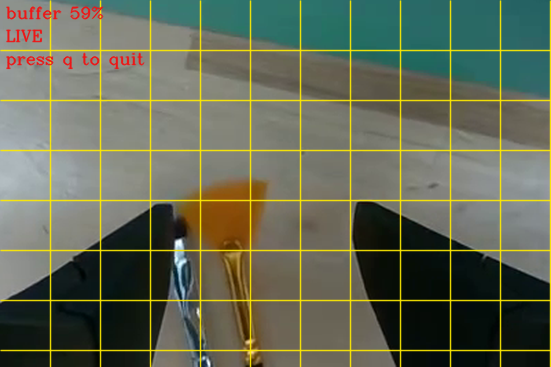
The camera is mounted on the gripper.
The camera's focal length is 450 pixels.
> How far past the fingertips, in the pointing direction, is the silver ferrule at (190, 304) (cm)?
0.7 cm.
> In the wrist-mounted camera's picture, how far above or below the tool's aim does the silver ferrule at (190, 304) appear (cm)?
3.0 cm down.
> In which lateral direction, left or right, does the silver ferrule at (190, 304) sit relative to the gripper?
Left.
